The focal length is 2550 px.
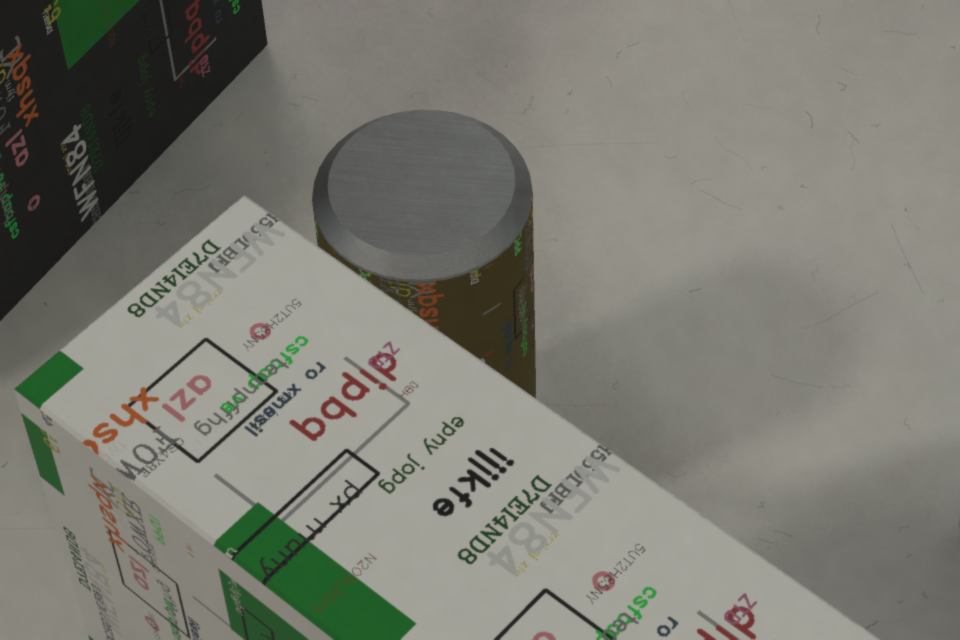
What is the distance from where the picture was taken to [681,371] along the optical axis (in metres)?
0.74

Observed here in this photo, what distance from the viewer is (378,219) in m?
0.60

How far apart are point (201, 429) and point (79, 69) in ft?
0.94

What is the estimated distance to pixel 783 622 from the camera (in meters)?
0.44

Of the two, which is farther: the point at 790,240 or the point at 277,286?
the point at 790,240

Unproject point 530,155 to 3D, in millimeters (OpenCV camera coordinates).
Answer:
(16, -51, 790)

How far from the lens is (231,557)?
1.482 ft

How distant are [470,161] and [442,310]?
37mm

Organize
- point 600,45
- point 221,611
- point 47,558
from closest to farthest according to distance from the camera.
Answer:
point 221,611 < point 47,558 < point 600,45

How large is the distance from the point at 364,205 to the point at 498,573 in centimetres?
17.7

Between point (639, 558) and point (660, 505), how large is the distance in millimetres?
12

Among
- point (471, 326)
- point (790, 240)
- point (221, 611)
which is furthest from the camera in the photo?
point (790, 240)

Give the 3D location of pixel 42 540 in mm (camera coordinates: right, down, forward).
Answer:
(-122, 61, 711)

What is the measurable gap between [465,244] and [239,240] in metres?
0.11

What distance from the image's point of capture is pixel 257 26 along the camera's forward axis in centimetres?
80.9

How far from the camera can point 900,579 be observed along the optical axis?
0.70 m

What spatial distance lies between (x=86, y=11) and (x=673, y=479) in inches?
8.34

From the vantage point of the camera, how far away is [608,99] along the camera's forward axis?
2.635 feet

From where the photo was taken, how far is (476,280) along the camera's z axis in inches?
23.76

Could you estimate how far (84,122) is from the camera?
0.75 metres

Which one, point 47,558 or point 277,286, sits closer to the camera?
point 277,286

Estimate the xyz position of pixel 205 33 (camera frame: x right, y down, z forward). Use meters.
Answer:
(-0.084, -0.088, 0.783)
